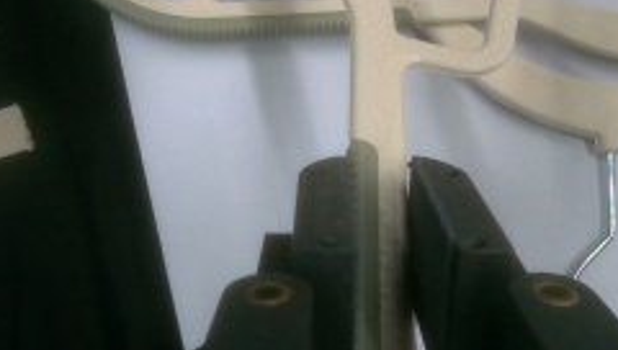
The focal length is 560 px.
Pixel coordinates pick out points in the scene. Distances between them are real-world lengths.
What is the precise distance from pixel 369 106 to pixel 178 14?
0.113 m

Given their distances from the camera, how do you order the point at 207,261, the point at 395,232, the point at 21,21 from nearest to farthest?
the point at 395,232, the point at 207,261, the point at 21,21

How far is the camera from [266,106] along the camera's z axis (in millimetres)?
189

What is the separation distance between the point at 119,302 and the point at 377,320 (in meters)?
0.120

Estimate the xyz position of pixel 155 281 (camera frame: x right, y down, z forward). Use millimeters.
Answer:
(-48, 33, 177)

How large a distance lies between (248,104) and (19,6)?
164mm

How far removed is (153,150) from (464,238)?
0.134 metres

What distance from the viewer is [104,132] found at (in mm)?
194

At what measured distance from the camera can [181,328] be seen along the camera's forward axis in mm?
175

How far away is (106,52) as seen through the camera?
0.198 meters

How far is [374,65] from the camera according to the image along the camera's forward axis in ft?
0.327

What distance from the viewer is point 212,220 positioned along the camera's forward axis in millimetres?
181

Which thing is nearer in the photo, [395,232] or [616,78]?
[395,232]

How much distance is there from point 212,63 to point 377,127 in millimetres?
109

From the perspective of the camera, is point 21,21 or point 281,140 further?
point 21,21

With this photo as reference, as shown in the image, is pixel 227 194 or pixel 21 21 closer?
pixel 227 194

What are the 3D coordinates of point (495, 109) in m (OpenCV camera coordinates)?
(0.064, -0.023, 0.189)

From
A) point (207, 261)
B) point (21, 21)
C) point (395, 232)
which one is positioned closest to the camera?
point (395, 232)

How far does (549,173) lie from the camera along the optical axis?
184 millimetres

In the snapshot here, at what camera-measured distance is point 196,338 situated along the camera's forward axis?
0.571 feet

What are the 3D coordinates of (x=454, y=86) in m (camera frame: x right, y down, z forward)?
(0.050, -0.031, 0.190)

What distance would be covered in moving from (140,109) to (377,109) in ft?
0.375

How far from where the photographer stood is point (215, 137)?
0.187 metres
